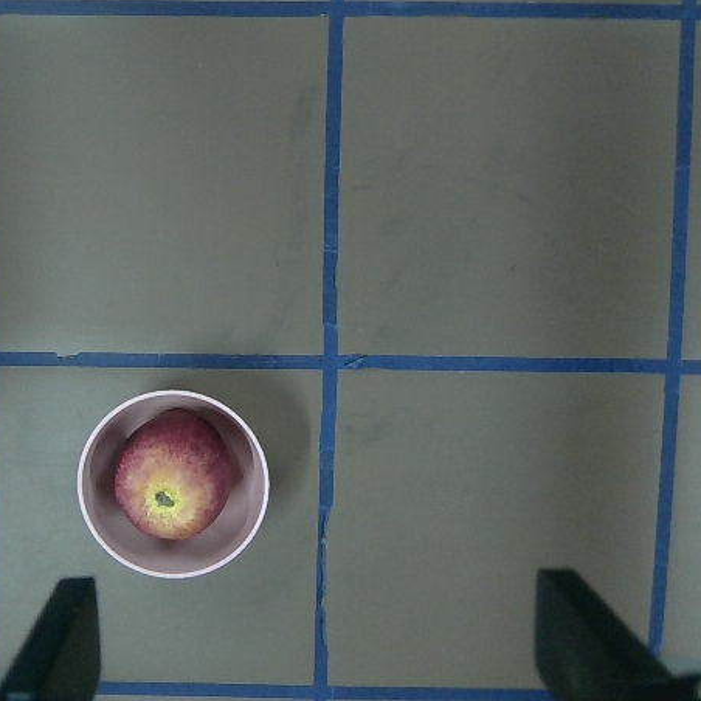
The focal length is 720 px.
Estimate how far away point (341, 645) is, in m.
0.509
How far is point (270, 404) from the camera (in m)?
0.499
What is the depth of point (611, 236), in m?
0.487
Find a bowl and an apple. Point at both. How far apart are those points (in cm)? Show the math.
Bowl: at (227, 538), depth: about 47.5 cm
Apple: at (172, 475), depth: about 43.3 cm
Difference in the image plane: about 5.9 cm
Depth difference = 47.5 - 43.3 = 4.2 cm
Straight-line distance = sqrt(difference in the image plane^2 + depth difference^2) = sqrt(5.9^2 + 4.2^2) = 7.2 cm
